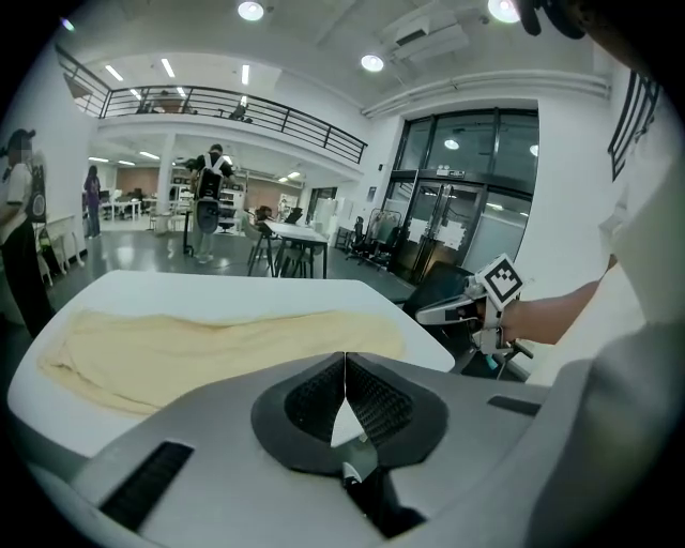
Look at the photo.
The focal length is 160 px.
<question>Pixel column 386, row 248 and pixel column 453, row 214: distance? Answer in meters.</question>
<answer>1.910 meters.</answer>
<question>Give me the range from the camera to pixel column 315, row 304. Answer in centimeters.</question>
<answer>56.0 centimeters.</answer>
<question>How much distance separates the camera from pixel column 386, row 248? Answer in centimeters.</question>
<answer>439.5 centimeters.</answer>
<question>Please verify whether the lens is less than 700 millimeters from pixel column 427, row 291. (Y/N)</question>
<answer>N.</answer>
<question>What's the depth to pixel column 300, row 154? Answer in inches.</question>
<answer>151.5 inches.</answer>
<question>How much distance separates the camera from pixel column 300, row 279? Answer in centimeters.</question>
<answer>71.0 centimeters.</answer>
